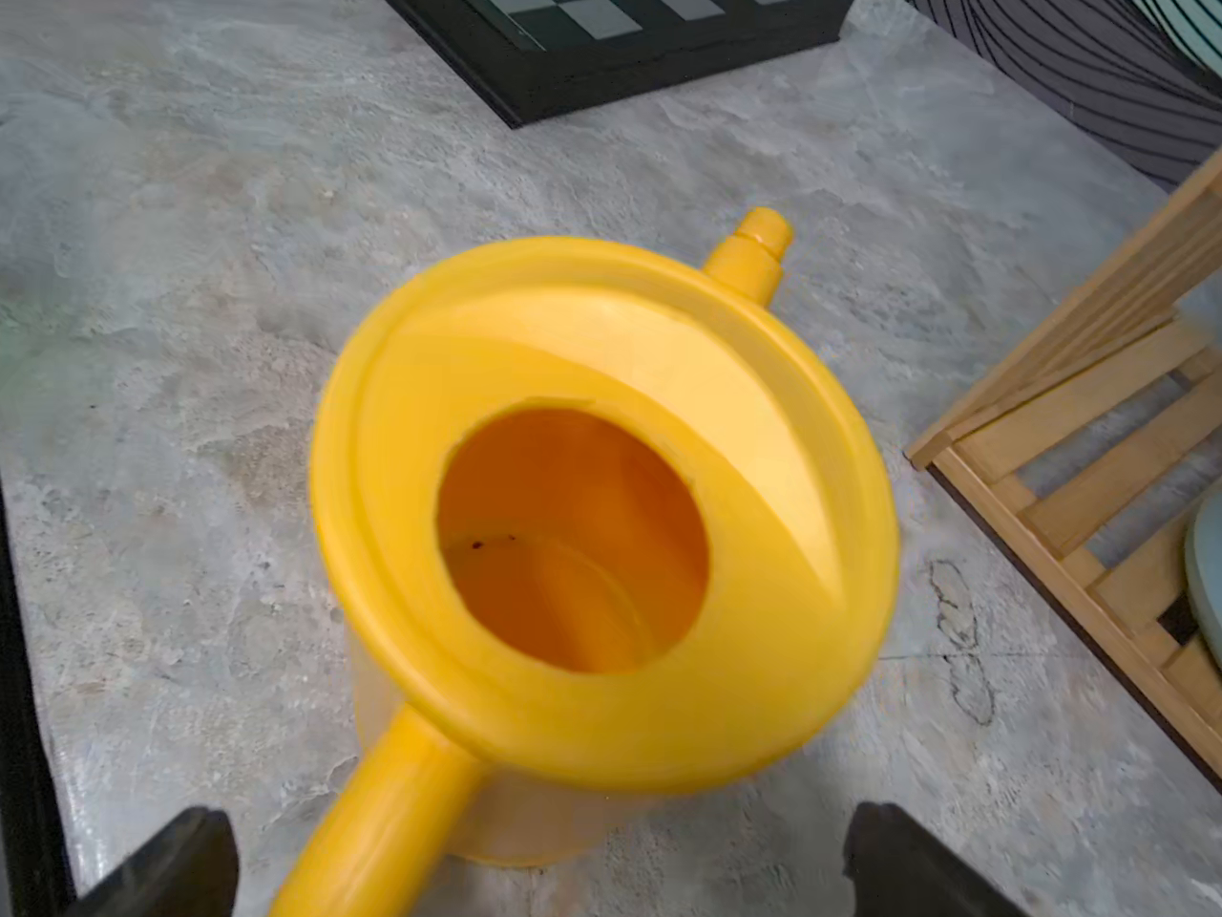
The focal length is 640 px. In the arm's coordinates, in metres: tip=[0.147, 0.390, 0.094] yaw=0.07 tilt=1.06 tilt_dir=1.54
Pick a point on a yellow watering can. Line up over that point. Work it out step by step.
Yellow watering can: at (565, 676)
Spot straight below the gripper: (532, 839)
Offset right in the picture ≈ 0.000 m
Offset up in the picture ≈ 0.015 m
Picture right, in the arm's axes = (cos(yaw), sin(yaw)) = (cos(0.07), sin(0.07)) = (0.998, 0.070)
Picture up, in the arm's axes = (-sin(yaw), cos(yaw)) = (-0.070, 0.998)
Move = offset right · picture right + offset up · picture up = 0.000 · (0.998, 0.070) + 0.015 · (-0.070, 0.998) = (-0.001, 0.015) m
Target = tip + move = (0.147, 0.390) + (-0.001, 0.015) = (0.146, 0.405) m
Length of the move = √((-0.001)² + 0.015²) = 0.015 m
Lined up before moving (within 0.02 m)? 0.015 < 0.02, so yes
